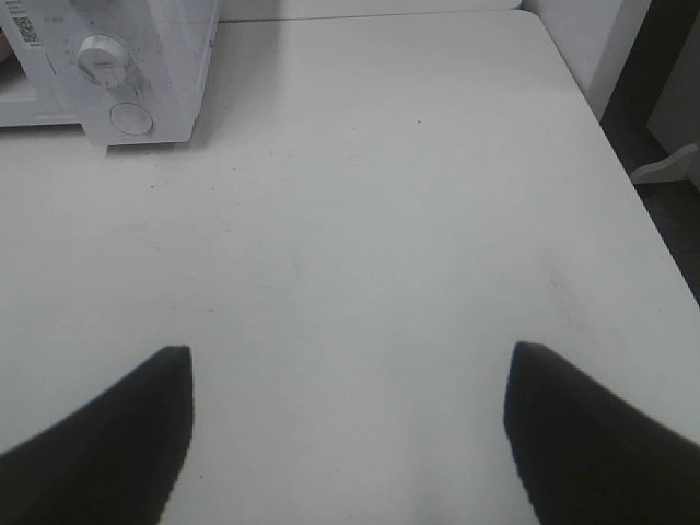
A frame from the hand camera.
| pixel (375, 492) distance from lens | 33.0 cm |
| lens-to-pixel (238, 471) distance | 34.0 cm |
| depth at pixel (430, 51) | 63.2 cm |
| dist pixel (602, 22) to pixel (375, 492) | 47.9 cm |
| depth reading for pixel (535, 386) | 10.5 cm |
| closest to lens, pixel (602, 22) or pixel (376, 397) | pixel (376, 397) |
